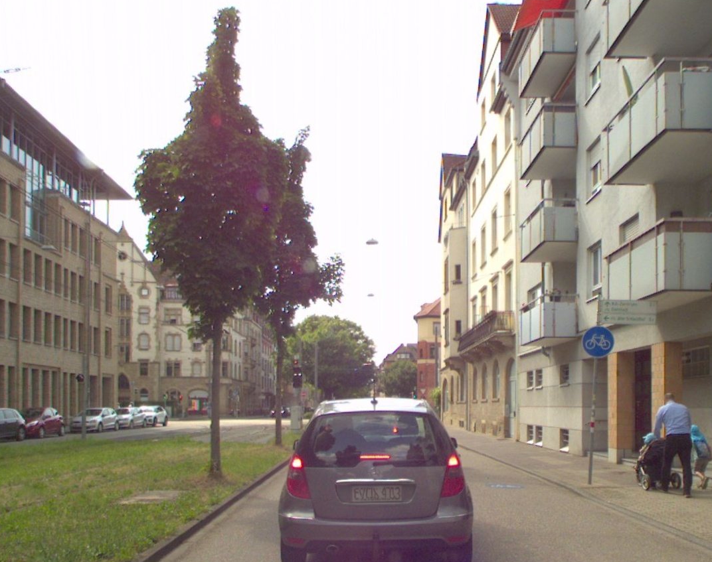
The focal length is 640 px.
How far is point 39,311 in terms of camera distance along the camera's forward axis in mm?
39533

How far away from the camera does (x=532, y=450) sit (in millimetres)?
20546

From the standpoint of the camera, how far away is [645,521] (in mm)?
8280

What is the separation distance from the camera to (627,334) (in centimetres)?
1551

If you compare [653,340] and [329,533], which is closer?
[329,533]

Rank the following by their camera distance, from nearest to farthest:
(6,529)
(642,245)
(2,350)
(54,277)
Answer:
(6,529)
(642,245)
(2,350)
(54,277)

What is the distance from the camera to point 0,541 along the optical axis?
21.0ft

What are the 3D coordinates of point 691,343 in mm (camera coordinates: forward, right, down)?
(14977, 7925, 1490)

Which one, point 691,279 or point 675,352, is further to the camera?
point 675,352

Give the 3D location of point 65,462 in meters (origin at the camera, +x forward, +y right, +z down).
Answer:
(15.63, -7.21, 4.49)

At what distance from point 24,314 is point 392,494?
126ft

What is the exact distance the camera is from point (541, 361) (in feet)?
75.1

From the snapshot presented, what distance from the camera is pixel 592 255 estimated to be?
738 inches

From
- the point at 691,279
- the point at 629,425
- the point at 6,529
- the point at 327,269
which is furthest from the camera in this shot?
the point at 327,269

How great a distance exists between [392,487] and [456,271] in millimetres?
37126

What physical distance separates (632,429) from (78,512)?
13.1 metres

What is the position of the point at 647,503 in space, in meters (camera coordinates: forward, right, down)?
(9.50, 4.57, 3.42)

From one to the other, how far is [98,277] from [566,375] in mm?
38464

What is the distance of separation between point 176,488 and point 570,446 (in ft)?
42.7

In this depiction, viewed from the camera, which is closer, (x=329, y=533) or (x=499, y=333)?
(x=329, y=533)

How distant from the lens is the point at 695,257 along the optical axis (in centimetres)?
1154

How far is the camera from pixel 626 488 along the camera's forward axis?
11.2 meters

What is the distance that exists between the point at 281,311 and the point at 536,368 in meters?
9.59
